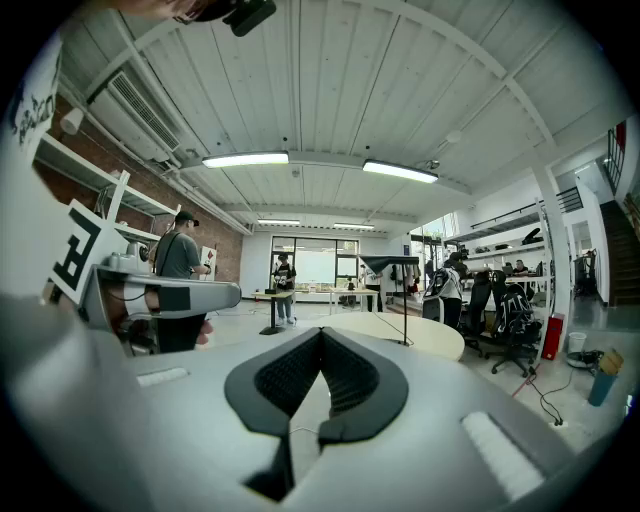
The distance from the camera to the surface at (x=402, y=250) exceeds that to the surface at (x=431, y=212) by 5.3 ft.
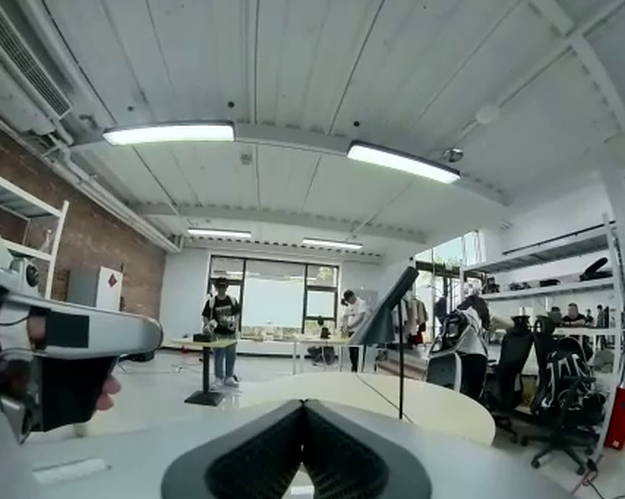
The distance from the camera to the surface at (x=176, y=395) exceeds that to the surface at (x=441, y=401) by 3.8 ft.
